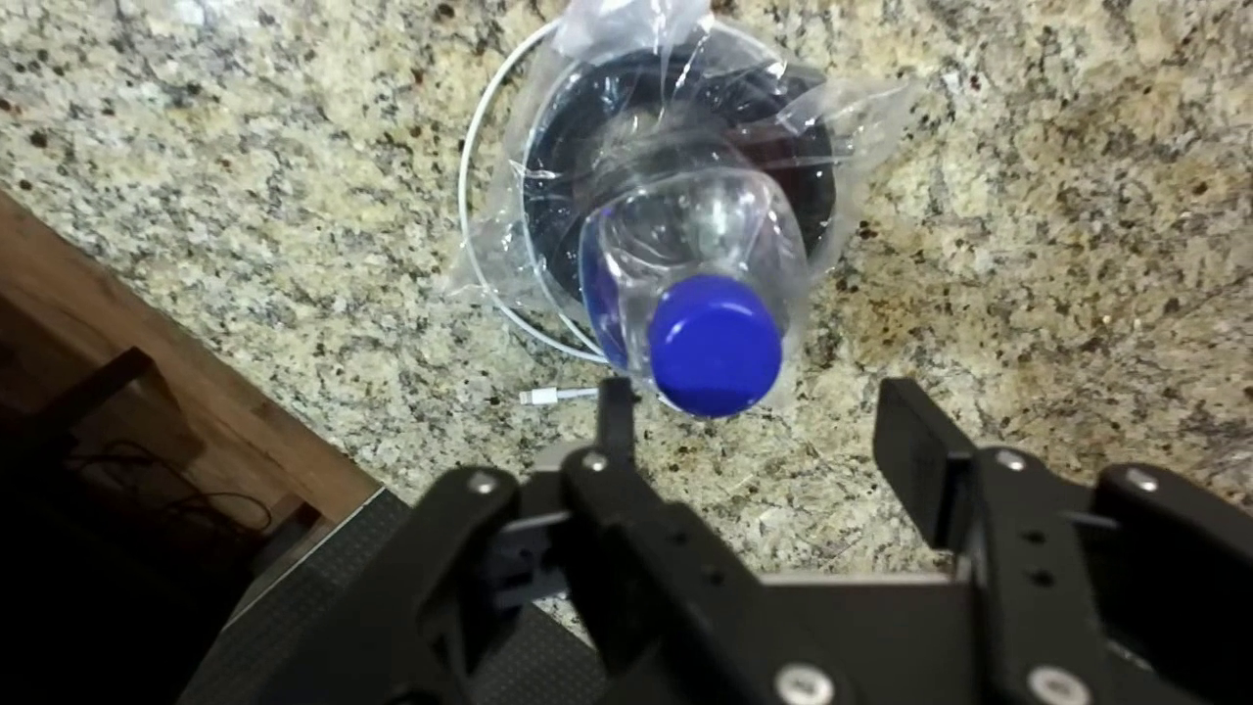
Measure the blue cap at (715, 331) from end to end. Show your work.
Actual size ≈ 3.1 cm
Endpoints: (715, 275), (715, 416)
Apparent size = 416 − 275 = 141 px
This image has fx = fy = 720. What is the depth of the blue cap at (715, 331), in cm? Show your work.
Depth = focal length × actual size ÷ apparent size = 720 × 3.1 ÷ 141 = 15.8 cm
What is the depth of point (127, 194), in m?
0.30
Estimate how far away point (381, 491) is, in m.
1.29
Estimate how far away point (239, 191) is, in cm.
30.6
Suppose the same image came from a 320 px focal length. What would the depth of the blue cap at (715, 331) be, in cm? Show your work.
Depth = focal length × actual size ÷ apparent size = 320 × 3.1 ÷ 141 = 7.0 cm
